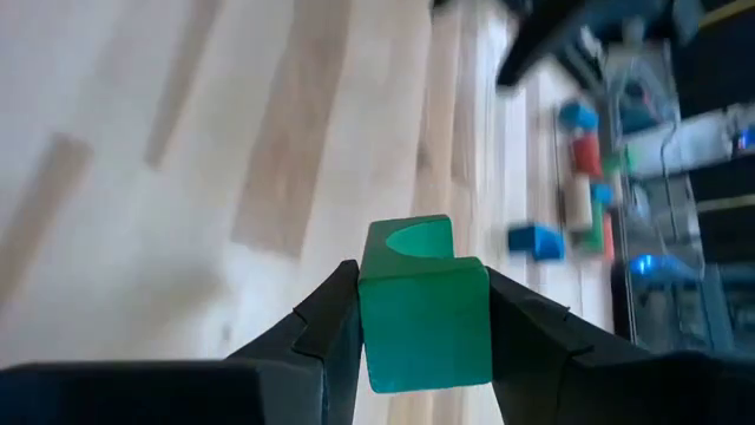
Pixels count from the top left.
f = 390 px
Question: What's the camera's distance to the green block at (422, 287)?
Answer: 85 millimeters

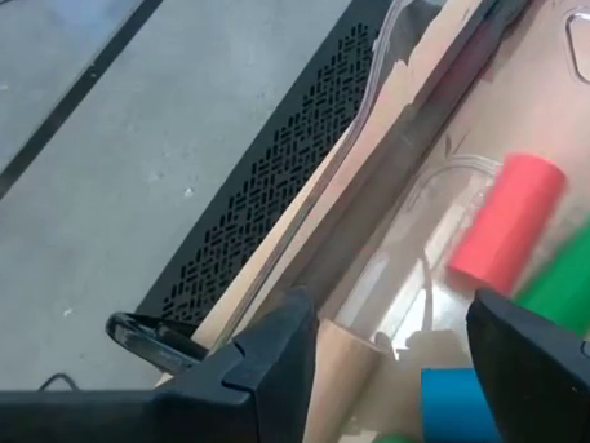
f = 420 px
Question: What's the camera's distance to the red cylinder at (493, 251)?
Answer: 190 millimeters

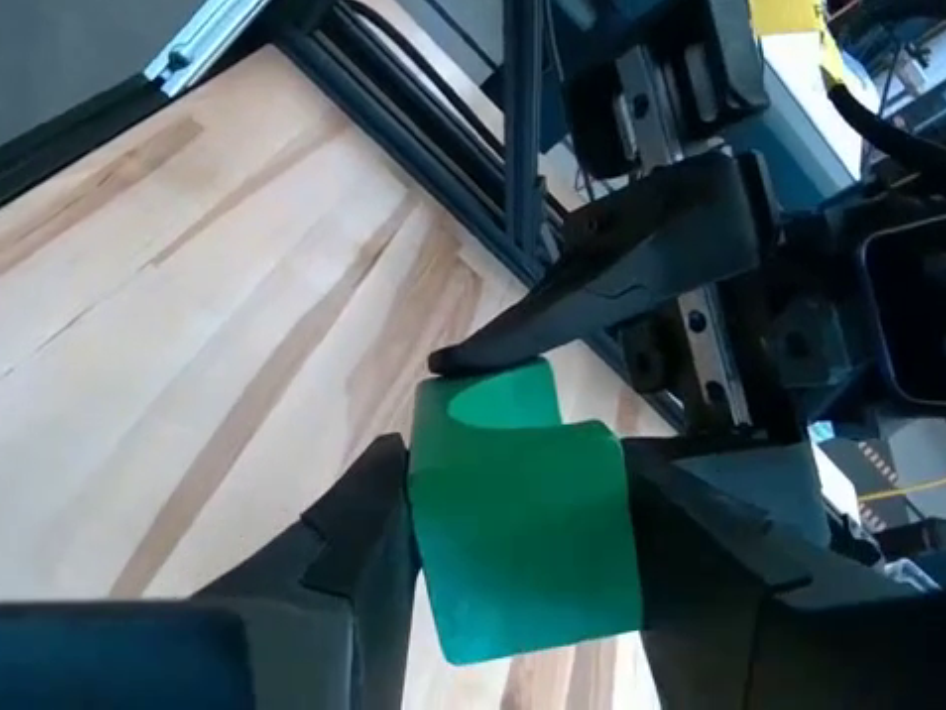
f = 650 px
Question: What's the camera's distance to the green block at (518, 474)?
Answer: 87 millimeters

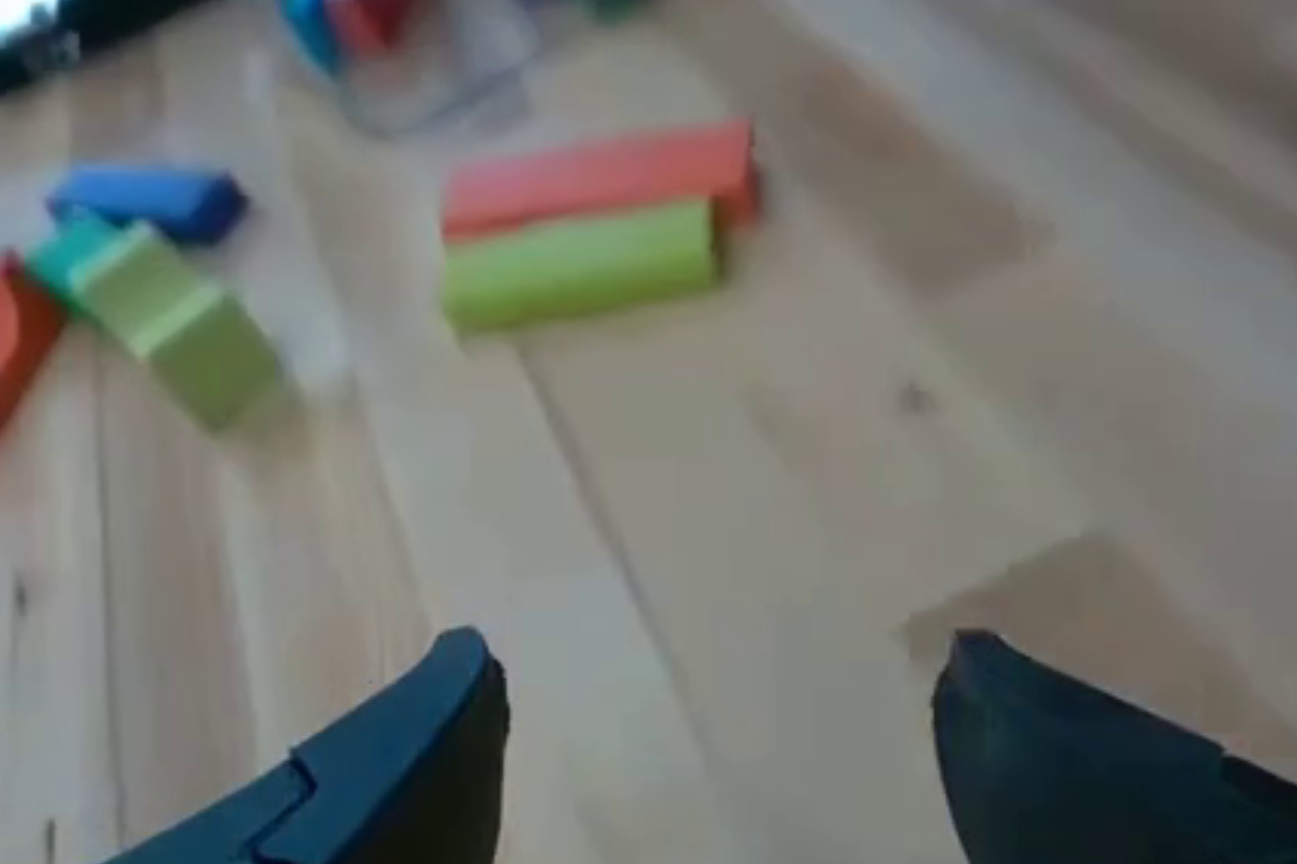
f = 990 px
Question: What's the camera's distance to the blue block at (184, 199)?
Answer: 325 millimeters

